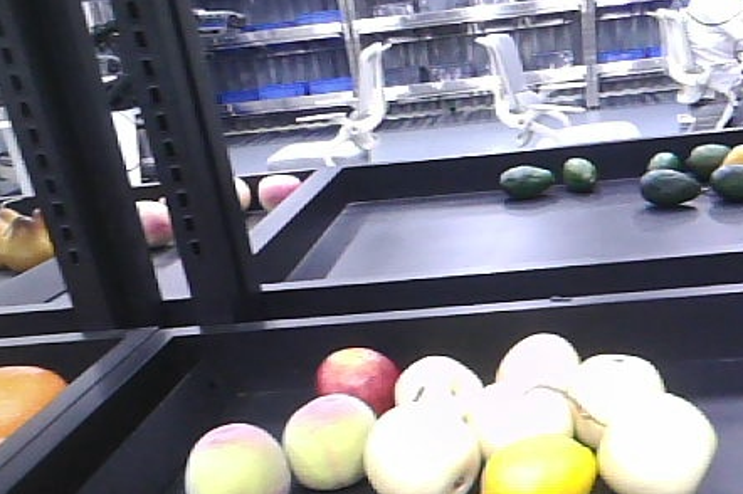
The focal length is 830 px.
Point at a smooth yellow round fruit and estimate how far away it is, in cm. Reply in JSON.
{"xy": [547, 471], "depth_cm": 57.8}
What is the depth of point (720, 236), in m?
1.201
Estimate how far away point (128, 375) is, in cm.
77.1
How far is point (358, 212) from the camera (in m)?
1.549
